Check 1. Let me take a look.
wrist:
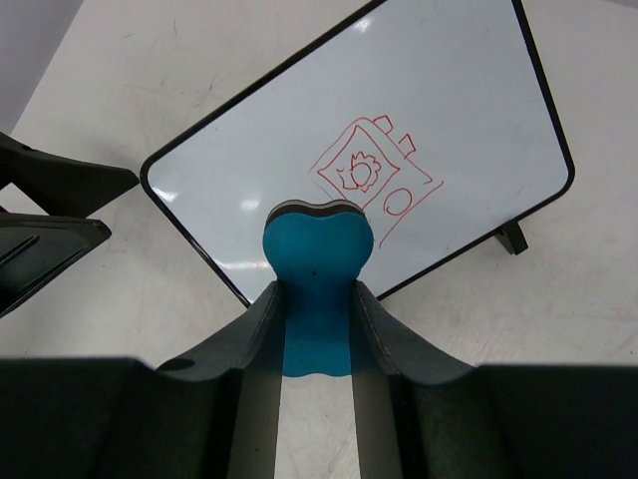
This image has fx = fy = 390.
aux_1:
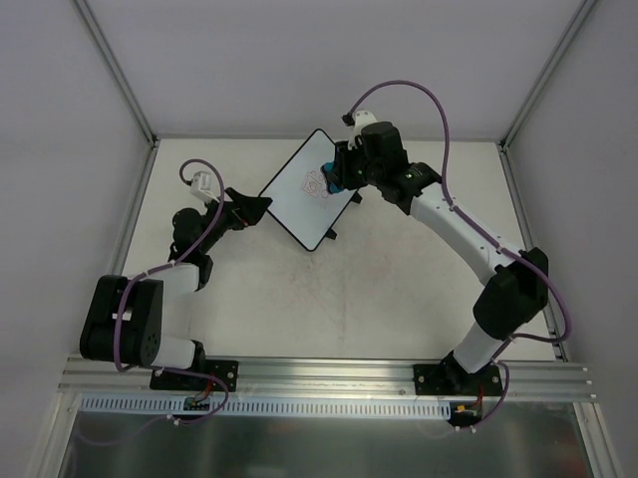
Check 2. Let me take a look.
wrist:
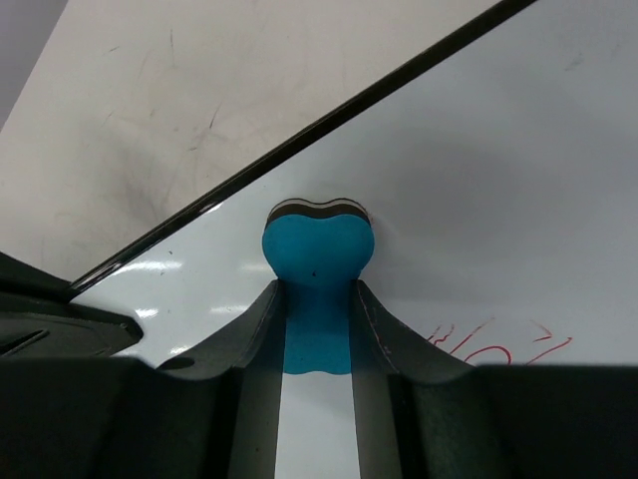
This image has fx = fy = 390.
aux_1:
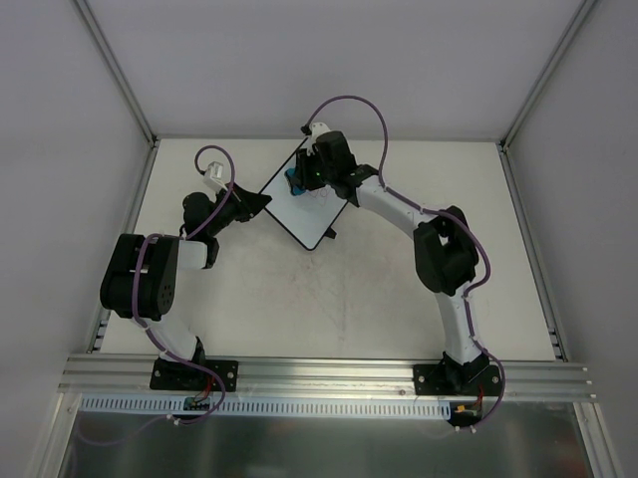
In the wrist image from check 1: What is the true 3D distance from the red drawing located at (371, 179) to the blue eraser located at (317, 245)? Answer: 193mm
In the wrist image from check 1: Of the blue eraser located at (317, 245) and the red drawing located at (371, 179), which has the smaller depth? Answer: The blue eraser
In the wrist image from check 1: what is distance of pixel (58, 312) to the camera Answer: 477mm
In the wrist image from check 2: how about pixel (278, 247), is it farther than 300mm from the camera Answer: No
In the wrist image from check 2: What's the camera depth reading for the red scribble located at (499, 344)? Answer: 180mm
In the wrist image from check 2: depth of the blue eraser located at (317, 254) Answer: 138mm
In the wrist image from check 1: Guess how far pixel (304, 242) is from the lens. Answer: 133mm
